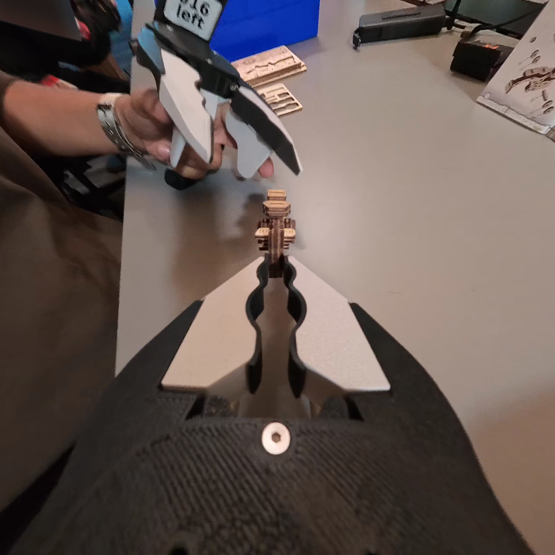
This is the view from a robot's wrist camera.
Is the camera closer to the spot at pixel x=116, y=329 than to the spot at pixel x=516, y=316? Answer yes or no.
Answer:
no
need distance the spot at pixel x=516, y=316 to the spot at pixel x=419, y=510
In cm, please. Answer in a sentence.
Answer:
The spot at pixel x=419, y=510 lies at a distance from the spot at pixel x=516, y=316 of about 17.5 centimeters.
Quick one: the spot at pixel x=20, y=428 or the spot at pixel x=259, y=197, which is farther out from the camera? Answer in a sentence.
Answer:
Checking the spot at pixel x=259, y=197 against the spot at pixel x=20, y=428, the farther from the camera turns out to be the spot at pixel x=259, y=197.
